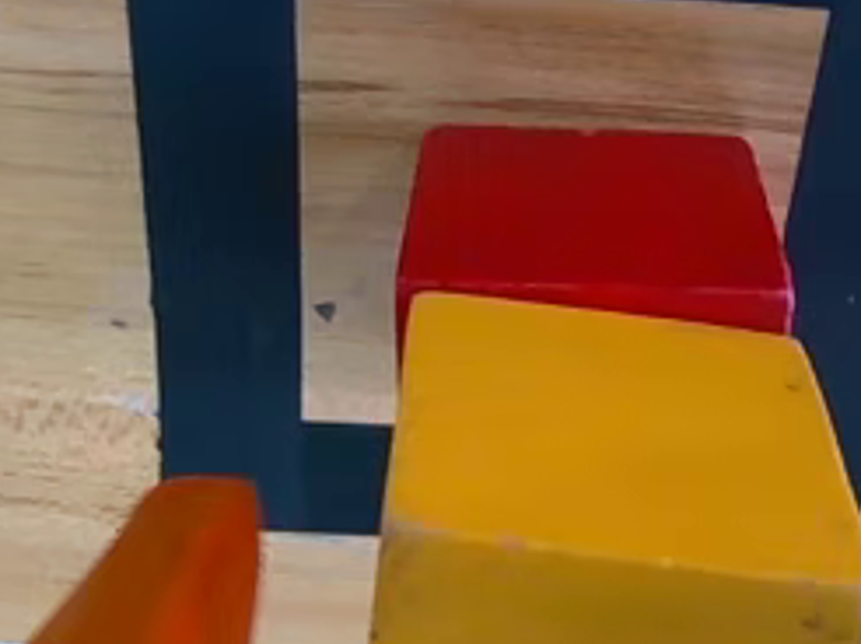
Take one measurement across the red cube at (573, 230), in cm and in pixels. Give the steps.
Real span ≈ 4.0 cm
Endpoints: (403, 232), (774, 229)
Span in pixels = √((774 - 403)² + (232 - 229)²) = 371 px
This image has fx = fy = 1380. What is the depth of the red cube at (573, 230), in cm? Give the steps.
Depth = focal length × real span / span in pixels = 1380 × 4.0 / 371 = 14.9 cm
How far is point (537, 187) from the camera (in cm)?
15.3
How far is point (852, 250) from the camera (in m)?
0.177
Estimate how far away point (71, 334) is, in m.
0.185
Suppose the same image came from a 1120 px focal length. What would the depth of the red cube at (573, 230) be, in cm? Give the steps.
Depth = focal length × real span / span in pixels = 1120 × 4.0 / 371 = 12.1 cm
